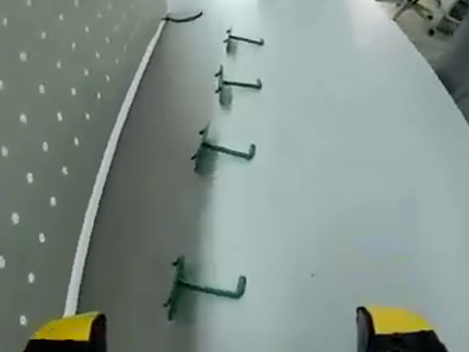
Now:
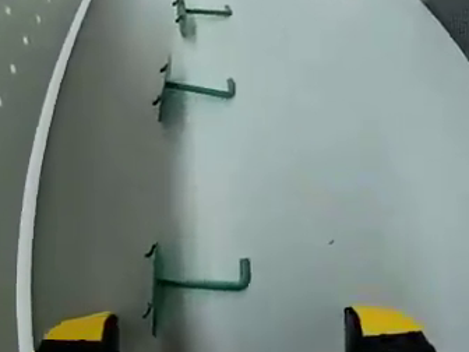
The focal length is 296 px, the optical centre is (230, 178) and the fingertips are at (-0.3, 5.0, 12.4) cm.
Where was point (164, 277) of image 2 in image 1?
[182, 280]
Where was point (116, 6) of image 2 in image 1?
[169, 69]
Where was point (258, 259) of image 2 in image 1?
[254, 278]
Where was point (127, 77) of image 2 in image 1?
[174, 135]
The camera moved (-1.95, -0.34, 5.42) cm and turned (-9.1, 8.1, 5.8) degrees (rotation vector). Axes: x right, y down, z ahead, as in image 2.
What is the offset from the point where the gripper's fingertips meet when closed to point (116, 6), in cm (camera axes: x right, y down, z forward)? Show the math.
Match in image 1: (169, 69)
Lens distortion: too large to triangulate
Estimated depth ≈ 22.5 cm
Right of the camera ≈ -10.5 cm
Down from the camera ≈ -15.9 cm
Offset = (right, down, depth) - fingertips = (-10.5, -15.9, 22.5) - (-0.3, 5.0, 12.4) = (-10.2, -20.9, 10.1) cm
Between the fingers? no
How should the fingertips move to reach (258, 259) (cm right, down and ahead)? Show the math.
Match in image 1: (254, 278)
Lens distortion: small
Without the rotation = (254, 278) rotated by (9.1, -8.1, -5.8) degrees = (219, 227)
Disparity in x = 219 - 258 = -39 px
Pixels from centre = 219 - 230 = -11 px
Depth = (focal length * move right - pixels from centre * move ahead) / disparity = (296 * (-1.95) - (-11) * 5.42) / (-39) = (-577.2 - (-59.62)) / (-39) = -517.58 / (-39) = 13.3 cm
Right of the camera = (x - centre x) * depth / focal length = (258 - 230) * 13.3 / 296 = 1.3 cm
Down from the camera = (y - centre y) * depth / focal length = (259 - 178) * 13.3 / 296 = 3.6 cm
Offset = (right, down, depth) - fingertips = (1.3, 3.6, 13.3) - (-0.3, 5.0, 12.4) = (1.6, -1.4, 0.9) cm
Between the fingers? maybe
